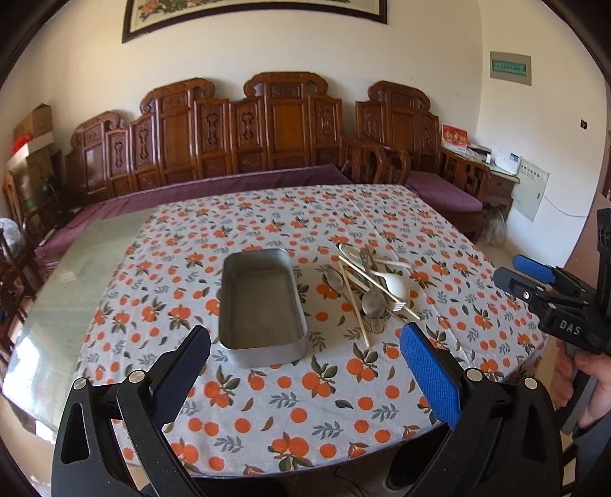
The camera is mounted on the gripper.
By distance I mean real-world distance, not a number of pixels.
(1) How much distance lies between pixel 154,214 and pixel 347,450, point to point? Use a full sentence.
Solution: The straight-line distance between pixel 154,214 and pixel 347,450 is 84.9 cm.
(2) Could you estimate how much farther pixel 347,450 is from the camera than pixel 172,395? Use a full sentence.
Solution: Pixel 347,450 is farther from the camera than pixel 172,395 by 14.5 cm.
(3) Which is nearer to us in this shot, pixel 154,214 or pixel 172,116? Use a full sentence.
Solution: Of pixel 172,116 and pixel 154,214, the one nearer the lens is pixel 154,214.
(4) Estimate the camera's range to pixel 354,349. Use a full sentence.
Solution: In this image, the depth of pixel 354,349 is roughly 33.6 cm.
